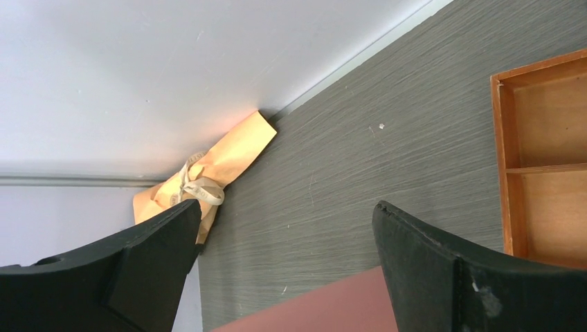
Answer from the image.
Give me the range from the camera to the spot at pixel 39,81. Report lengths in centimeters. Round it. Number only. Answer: 43
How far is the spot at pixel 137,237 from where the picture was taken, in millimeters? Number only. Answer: 93
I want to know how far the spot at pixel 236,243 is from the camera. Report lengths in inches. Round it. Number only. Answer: 29
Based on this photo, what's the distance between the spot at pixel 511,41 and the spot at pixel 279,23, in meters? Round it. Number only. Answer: 0.26
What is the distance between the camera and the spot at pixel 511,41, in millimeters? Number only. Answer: 301
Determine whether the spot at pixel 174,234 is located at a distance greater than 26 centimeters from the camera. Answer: No.
